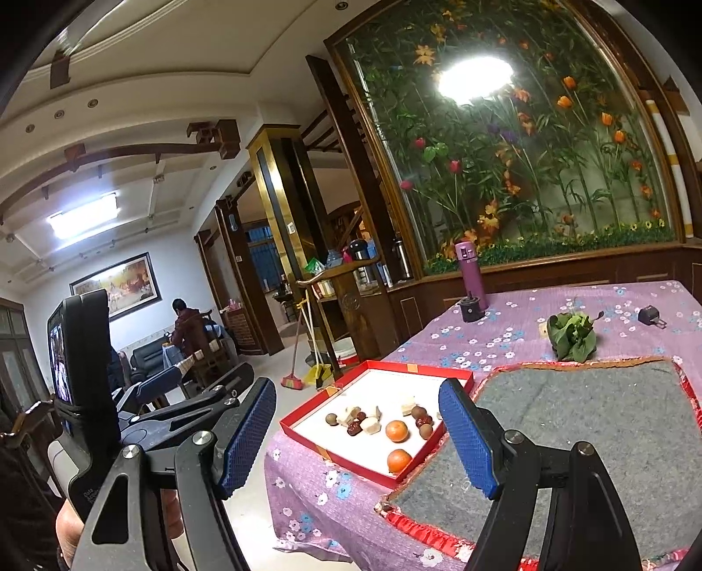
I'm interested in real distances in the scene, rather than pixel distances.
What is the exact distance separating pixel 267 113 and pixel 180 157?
1309 mm

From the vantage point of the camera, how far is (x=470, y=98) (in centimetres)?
112.8

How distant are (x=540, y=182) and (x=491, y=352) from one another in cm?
122.8

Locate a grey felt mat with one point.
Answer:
(592, 422)

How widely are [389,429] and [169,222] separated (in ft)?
18.51

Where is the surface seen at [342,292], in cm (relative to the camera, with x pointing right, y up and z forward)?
(-5.7, 10.7, 140.6)

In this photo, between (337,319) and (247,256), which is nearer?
(337,319)

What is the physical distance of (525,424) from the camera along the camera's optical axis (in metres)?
0.30

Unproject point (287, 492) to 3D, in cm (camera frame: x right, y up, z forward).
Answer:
(-13.4, -36.0, 44.6)

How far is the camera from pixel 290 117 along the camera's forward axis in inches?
91.07

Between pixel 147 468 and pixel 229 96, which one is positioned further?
pixel 229 96

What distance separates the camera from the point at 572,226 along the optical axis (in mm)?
1074

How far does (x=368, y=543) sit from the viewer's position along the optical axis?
0.733ft

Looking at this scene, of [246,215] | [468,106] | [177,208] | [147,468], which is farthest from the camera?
[246,215]

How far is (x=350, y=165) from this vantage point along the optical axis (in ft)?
5.86

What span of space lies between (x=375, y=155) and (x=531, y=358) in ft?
5.57

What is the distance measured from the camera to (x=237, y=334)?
14.424ft

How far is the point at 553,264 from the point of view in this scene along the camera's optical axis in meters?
1.16
